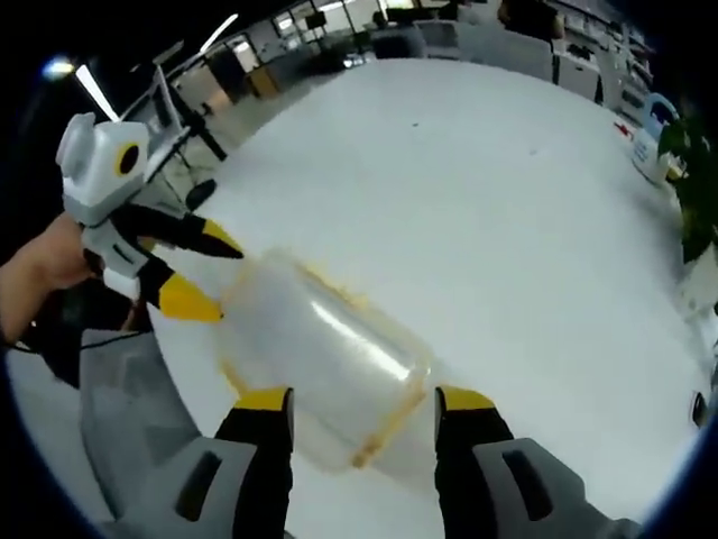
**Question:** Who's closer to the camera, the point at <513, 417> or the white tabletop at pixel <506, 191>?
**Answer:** point at <513, 417>

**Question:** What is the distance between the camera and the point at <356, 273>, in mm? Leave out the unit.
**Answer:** 252

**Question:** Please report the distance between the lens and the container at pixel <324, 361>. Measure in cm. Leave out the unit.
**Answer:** 21.7

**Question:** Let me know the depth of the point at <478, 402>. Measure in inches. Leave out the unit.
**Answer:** 3.1

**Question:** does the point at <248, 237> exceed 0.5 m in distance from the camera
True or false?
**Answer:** False.

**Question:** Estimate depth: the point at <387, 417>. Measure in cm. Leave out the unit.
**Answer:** 17.9

